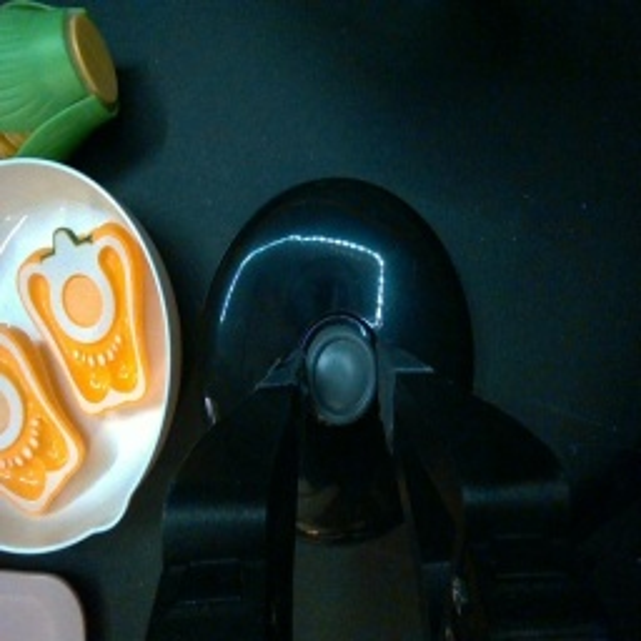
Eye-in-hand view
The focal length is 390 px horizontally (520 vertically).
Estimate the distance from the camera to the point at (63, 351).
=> 16.5 centimetres
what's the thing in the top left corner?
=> A green toy corn
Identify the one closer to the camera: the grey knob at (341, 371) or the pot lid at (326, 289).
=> the grey knob
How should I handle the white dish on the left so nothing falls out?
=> Keep it level and move it slowly so the orange pieces don't slide out.
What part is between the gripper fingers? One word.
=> Knob
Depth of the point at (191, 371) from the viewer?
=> 18.5 centimetres
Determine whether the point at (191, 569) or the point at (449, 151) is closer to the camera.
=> the point at (191, 569)
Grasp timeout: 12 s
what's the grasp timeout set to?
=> 12 seconds
